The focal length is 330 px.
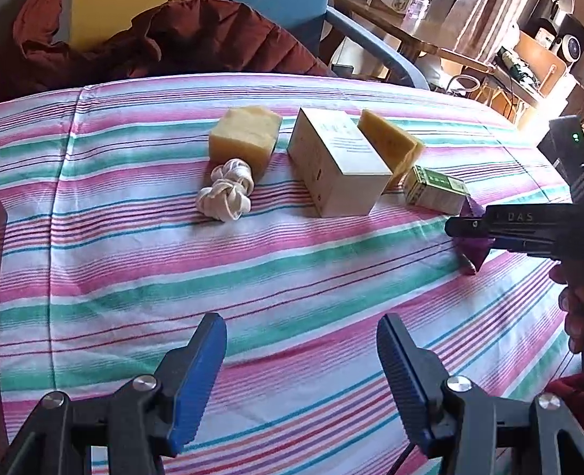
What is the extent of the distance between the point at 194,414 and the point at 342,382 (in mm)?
131

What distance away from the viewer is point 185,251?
22.0cm

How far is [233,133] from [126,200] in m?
0.10

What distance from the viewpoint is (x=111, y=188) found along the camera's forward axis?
0.24 metres

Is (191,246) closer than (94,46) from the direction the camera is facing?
Yes

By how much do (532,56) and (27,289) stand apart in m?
2.51

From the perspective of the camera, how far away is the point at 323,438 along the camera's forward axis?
16.3 centimetres

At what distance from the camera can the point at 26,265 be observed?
17.6cm

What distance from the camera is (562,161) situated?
17.3cm

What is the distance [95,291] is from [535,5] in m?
2.73

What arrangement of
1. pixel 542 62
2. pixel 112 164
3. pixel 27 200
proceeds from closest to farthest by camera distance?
pixel 27 200, pixel 112 164, pixel 542 62

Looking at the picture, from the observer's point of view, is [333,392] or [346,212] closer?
[333,392]

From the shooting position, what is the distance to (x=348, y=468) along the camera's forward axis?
0.15 m

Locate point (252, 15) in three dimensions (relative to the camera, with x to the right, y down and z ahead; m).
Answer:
(-0.072, -0.393, 0.482)

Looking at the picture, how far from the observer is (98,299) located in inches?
7.16

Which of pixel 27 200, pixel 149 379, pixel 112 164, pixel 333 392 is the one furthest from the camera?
pixel 112 164

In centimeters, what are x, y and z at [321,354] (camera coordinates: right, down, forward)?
(1.8, 7.5, 19.9)

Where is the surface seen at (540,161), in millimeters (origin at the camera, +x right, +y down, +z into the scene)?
(553, -169, 564)

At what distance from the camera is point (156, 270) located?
205 mm

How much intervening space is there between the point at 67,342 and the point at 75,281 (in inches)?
1.74

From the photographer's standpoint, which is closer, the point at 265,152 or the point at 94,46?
the point at 265,152

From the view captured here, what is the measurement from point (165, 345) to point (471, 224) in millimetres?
252

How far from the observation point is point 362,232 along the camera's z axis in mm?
281
